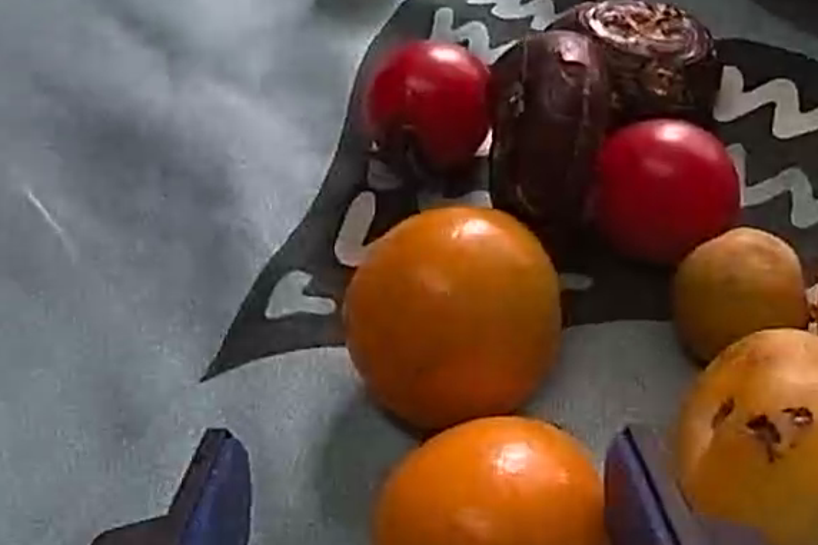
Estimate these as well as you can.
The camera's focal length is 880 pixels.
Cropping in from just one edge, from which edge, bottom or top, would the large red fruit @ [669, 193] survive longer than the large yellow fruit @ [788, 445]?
bottom
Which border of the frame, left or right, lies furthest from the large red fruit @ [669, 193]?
left
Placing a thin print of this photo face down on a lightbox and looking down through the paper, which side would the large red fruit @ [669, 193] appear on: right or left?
left
